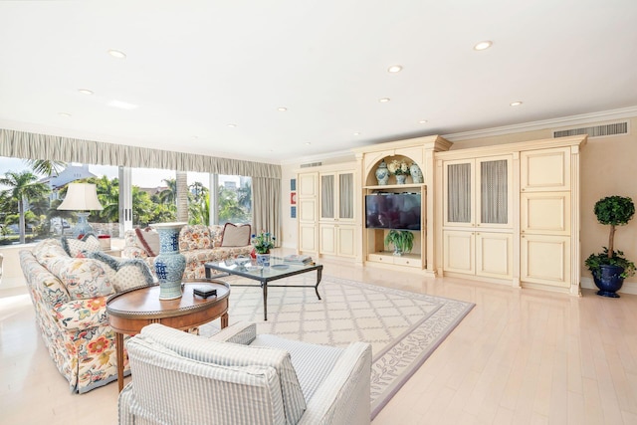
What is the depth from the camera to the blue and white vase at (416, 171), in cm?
562.3
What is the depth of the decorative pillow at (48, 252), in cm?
293.2
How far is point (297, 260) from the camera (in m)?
4.219
